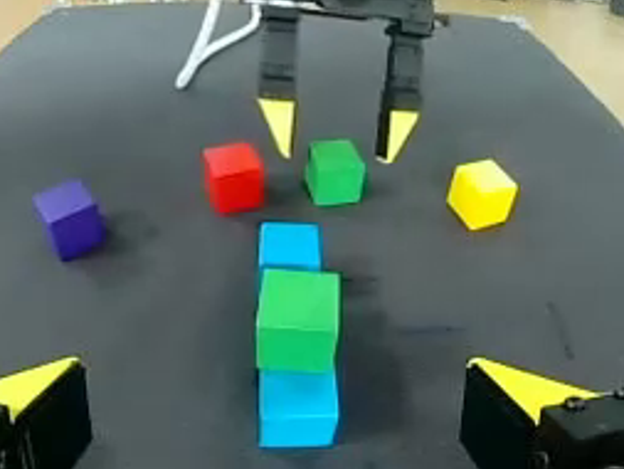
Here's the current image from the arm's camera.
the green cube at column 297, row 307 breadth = 30 millimeters
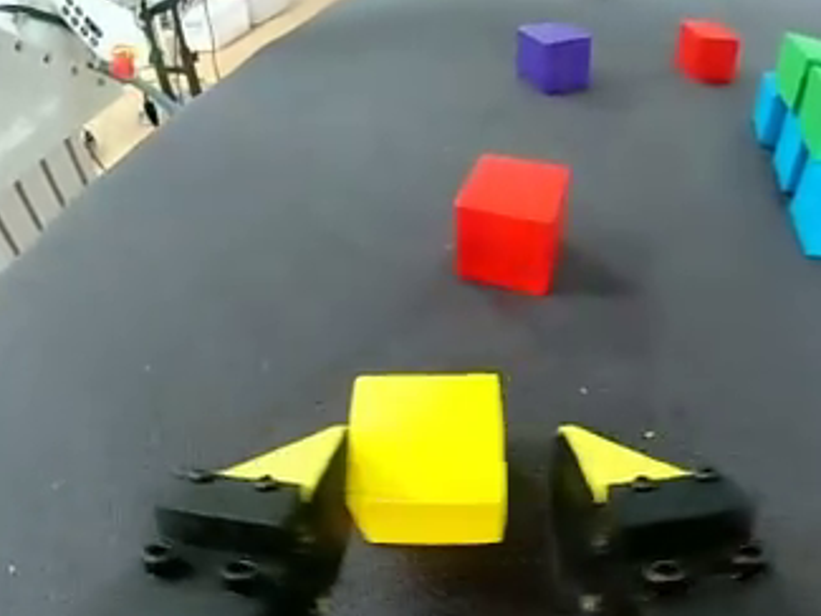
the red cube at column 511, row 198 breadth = 31 millimeters
